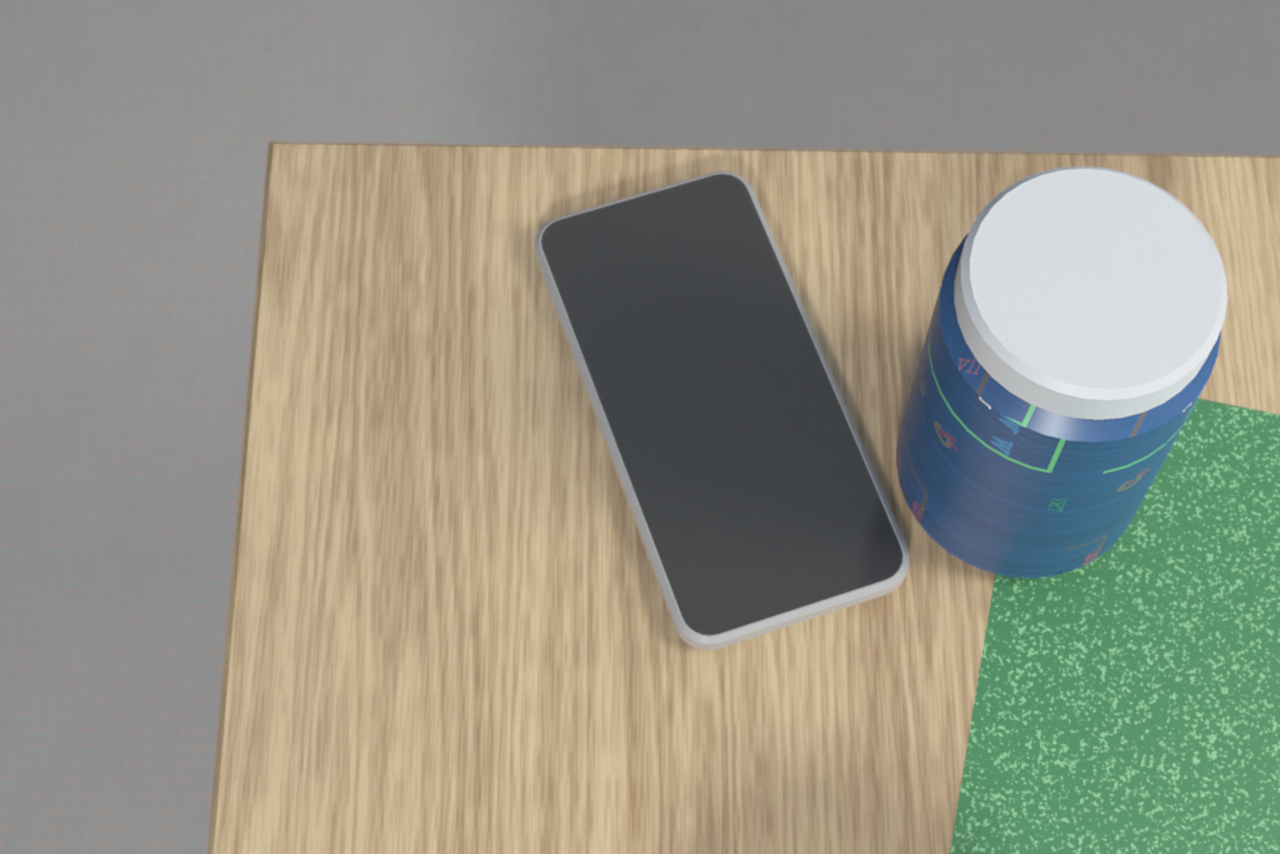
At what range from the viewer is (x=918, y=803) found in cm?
63.5

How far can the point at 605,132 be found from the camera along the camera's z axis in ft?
4.959

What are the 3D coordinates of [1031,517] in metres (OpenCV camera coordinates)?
(0.106, 0.024, 0.619)

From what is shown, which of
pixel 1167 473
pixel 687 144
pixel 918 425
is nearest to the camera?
pixel 918 425

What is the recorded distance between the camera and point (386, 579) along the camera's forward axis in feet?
2.165

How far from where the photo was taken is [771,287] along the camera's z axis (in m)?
0.694

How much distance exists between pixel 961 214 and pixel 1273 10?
937 mm

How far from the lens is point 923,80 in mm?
1534

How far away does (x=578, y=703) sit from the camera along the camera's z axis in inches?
25.40

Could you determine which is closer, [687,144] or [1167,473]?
[1167,473]

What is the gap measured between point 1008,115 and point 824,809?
37.93 inches

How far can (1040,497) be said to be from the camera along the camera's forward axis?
607mm

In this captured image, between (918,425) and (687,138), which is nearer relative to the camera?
(918,425)

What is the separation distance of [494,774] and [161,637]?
29.86 inches

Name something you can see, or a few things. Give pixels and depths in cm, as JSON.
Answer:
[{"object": "phone", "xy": [719, 411], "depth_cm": 67.6}]

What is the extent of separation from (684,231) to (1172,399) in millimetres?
182

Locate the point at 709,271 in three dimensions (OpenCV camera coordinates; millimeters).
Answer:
(21, -47, 696)

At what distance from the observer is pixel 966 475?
616mm
